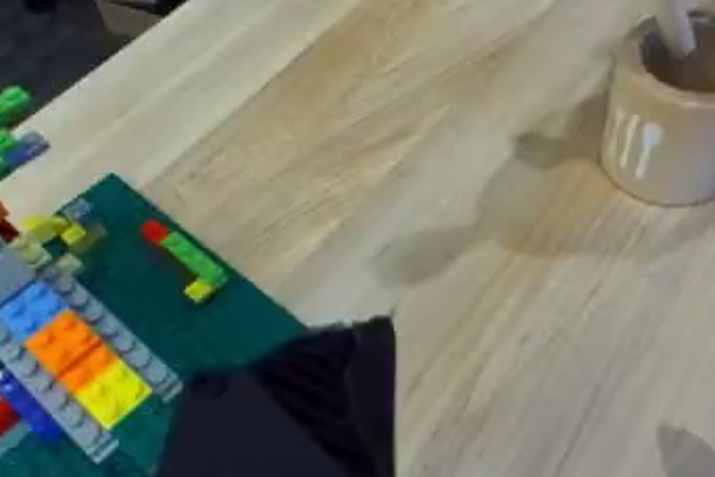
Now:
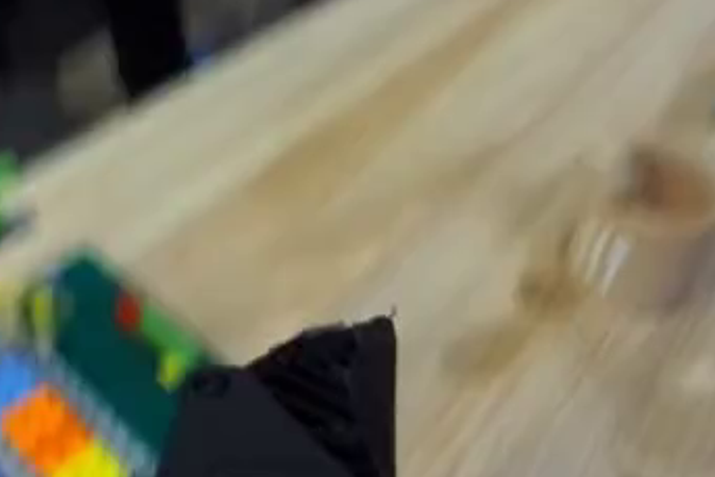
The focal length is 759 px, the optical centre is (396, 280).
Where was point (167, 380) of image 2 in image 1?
[196, 298]
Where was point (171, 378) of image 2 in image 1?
[200, 296]
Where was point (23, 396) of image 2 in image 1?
[46, 323]
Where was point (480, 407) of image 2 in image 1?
[507, 308]
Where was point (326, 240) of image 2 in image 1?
[347, 151]
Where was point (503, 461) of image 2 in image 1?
[530, 361]
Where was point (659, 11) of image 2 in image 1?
out of view
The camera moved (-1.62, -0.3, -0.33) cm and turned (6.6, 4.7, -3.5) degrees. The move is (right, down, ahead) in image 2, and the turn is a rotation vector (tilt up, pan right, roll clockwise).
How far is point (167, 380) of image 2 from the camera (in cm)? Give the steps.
Same point in image 1: (196, 298)
Lens distortion: small
Corrected for the turn = (196, 298) rotated by (-6.6, -4.7, 3.5) degrees = (122, 373)
Parallax in x = 122 − 167 = -45 px
Pixels from centre = 122 − 396 = -274 px
Depth = (focal length × move right − pixels from centre × move ahead) ÷ parallax = (759 × (-1.62) − (-274) × (-0.33)) ÷ (-45) = (-1229.58 − 90.42) ÷ (-45) = -1320 ÷ (-45) = 29.3 cm
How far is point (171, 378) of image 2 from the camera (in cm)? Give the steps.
Same point in image 1: (200, 296)
Lens distortion: small
Corrected for the turn = (200, 296) rotated by (-6.6, -4.7, 3.5) degrees = (127, 371)
Parallax in x = 127 − 171 = -44 px
Pixels from centre = 127 − 396 = -269 px
Depth = (focal length × move right − pixels from centre × move ahead) ÷ parallax = (759 × (-1.62) − (-269) × (-0.33)) ÷ (-44) = (-1229.58 − 88.77) ÷ (-44) = -1318.35 ÷ (-44) = 30.0 cm
